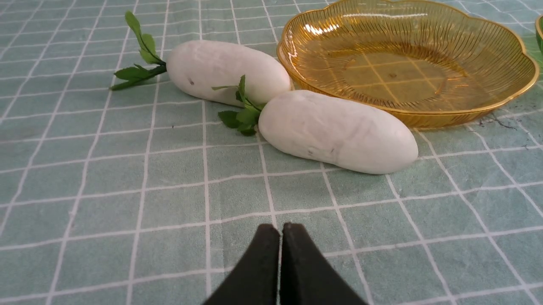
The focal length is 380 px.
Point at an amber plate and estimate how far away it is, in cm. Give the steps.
Pixel: (407, 76)
Edge pixels: (293, 18), (516, 97)
Span in pixels = √((516 - 293)² + (97 - 18)²) = 237 px
True span ≈ 24.5 cm
Depth = focal length · true span / span in pixels = 380 · 24.5 / 237 = 39.3 cm
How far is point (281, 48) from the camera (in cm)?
40.5
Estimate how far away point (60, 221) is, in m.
0.27
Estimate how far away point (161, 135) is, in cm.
34.9
